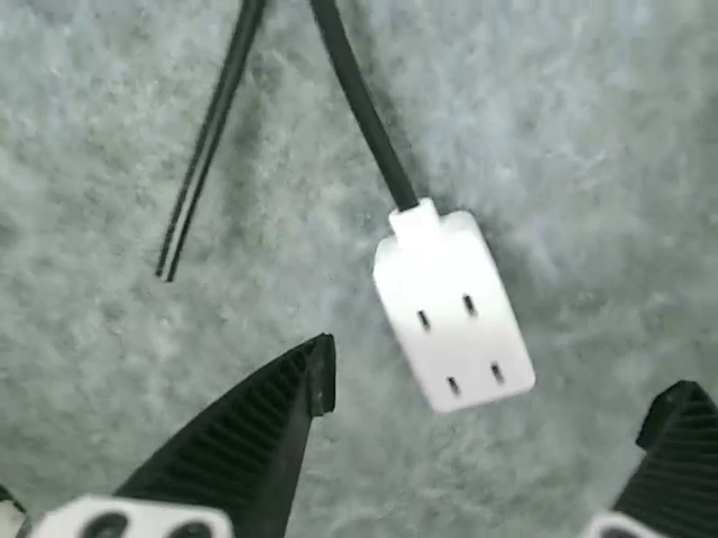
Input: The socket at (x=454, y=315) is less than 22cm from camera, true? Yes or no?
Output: yes
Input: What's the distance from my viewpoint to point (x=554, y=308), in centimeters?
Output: 15.7cm
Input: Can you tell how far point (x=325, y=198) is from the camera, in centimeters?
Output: 13.9cm
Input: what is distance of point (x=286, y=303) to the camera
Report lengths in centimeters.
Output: 15.4cm
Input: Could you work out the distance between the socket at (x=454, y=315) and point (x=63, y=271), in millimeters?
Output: 113mm
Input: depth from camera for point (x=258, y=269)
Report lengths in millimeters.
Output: 149mm
